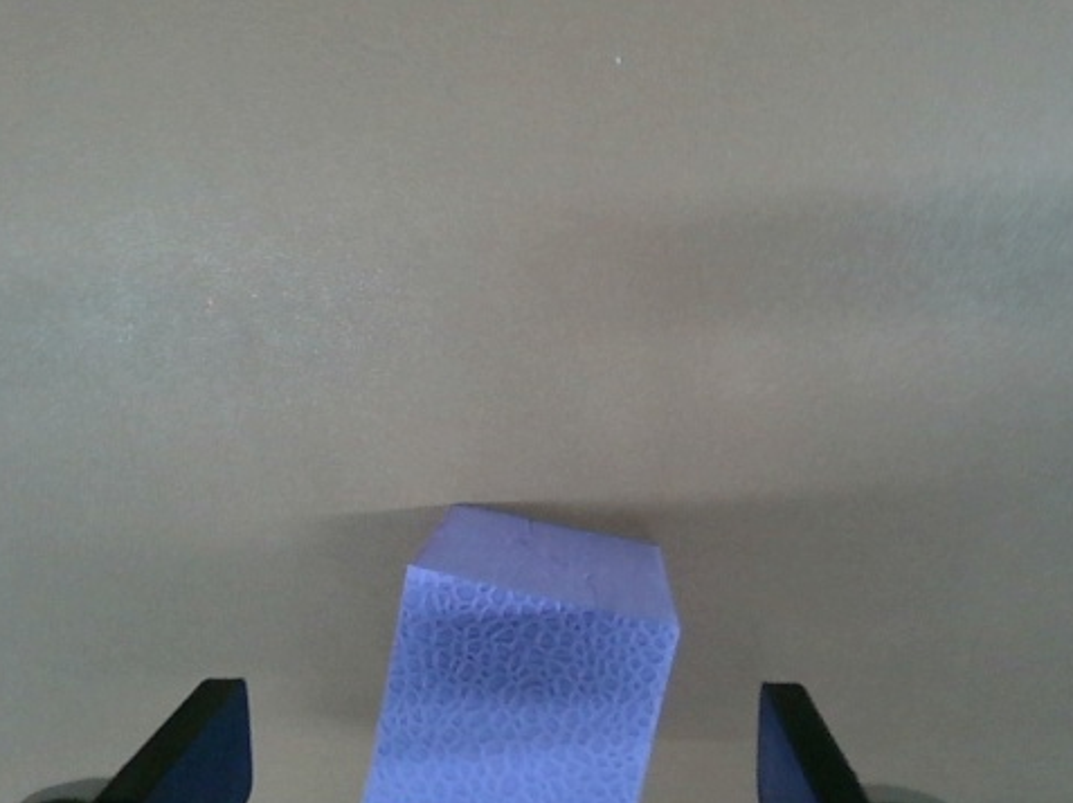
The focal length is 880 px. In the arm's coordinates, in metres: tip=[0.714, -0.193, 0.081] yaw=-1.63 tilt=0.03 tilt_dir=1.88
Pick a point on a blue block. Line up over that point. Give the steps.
Blue block: at (538, 630)
Spot straight below the gripper: (514, 675)
Offset right in the picture ≈ 0.005 m
Offset up in the picture ≈ 0.009 m
Picture right, in the arm's axes = (cos(yaw), sin(yaw)) = (cos(-1.63), sin(-1.63)) = (-0.059, -0.998)
Picture up, in the arm's axes = (-sin(yaw), cos(yaw)) = (0.998, -0.059)
Move = offset right * picture right + offset up * picture up = 0.005 * (-0.059, -0.998) + 0.009 * (0.998, -0.059) = (0.009, -0.006) m
New position = tip + move = (0.714, -0.193) + (0.009, -0.006) = (0.723, -0.199) m
Distance to move = sqrt(0.009^2 + (-0.006)^2) = 0.011 m
Lined up before moving (within 0.02 m)? 0.011 < 0.02, so yes
